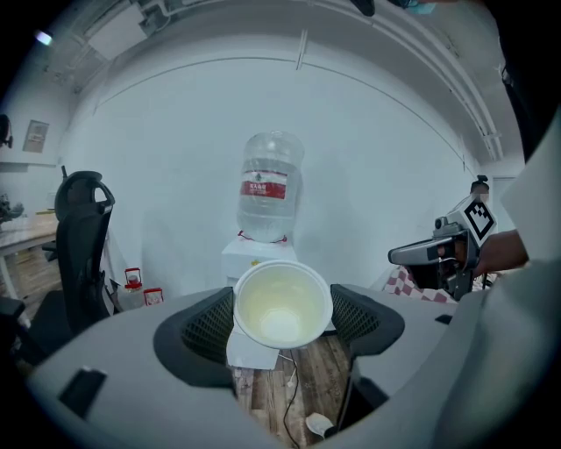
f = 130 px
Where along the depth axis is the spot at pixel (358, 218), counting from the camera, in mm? 781
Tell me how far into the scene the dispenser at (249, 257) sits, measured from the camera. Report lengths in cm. 46.6
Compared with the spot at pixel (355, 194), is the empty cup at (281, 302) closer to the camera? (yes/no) yes
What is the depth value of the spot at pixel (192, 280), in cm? 75.6
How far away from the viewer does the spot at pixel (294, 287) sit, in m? 0.099
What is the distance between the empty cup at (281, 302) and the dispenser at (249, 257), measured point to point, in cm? 39.1
